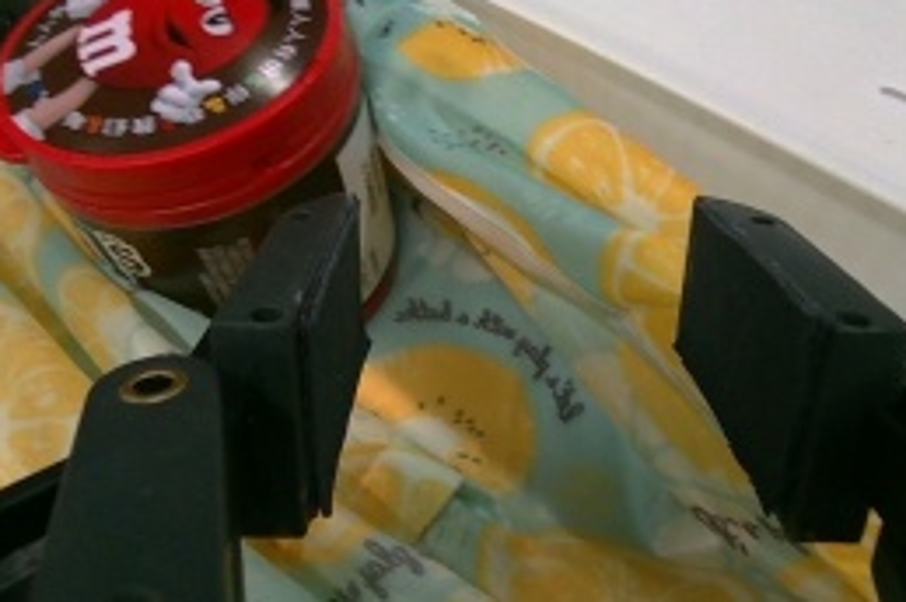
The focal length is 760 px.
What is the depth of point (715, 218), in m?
0.096
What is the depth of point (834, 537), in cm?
8.0
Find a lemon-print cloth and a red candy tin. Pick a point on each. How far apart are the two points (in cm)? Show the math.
Lemon-print cloth: pixel (547, 519), depth ≈ 14.9 cm
Red candy tin: pixel (183, 117), depth ≈ 12.3 cm
Gap in the image plane ≈ 9.8 cm
Depth gap = 14.9 - 12.3 = 2.6 cm
Total distance = √(gap in the image plane² + depth gap²) = √(9.8² + 2.6²) = 10.1 cm
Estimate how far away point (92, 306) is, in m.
0.139
